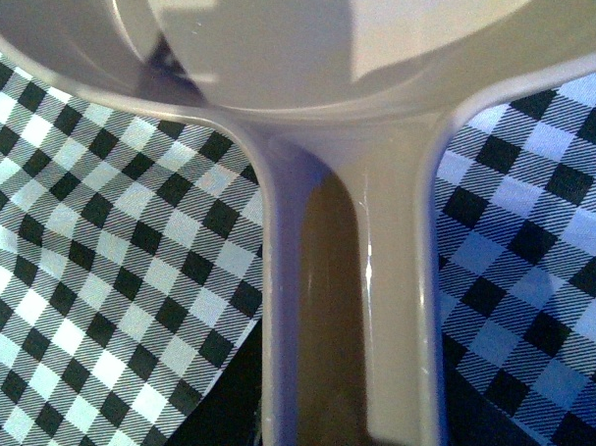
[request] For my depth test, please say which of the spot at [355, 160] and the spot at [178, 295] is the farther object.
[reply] The spot at [178, 295] is the farther one.
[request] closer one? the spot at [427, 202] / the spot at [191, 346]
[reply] the spot at [427, 202]
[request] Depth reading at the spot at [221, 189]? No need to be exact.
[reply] Somewhere near 14 cm.
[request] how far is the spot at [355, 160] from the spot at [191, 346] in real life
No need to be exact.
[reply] Close to 9 cm.
